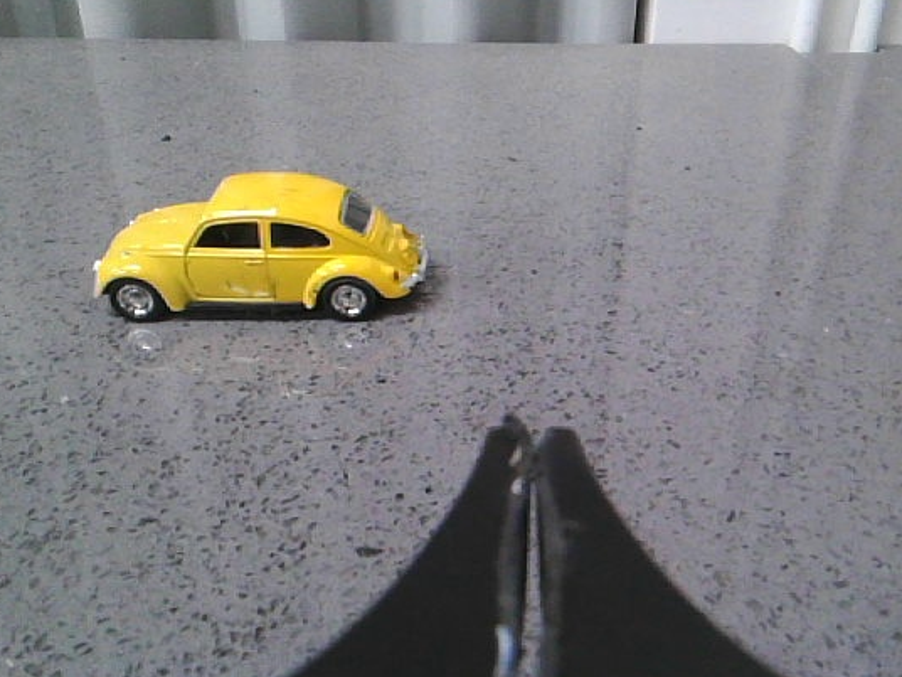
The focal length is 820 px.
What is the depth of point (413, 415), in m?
0.243
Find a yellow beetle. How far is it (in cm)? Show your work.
Location: (281, 236)
Edges: (260, 172), (261, 302)
Size in pixels = √((261 - 260)² + (302 - 172)²) = 130 px
Real size ≈ 4.6 cm
Distance from the camera = focal length · real size / size in pixels = 820 · 4.6 / 130 = 29.0 cm
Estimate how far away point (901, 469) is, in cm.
23.0
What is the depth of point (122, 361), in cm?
26.2
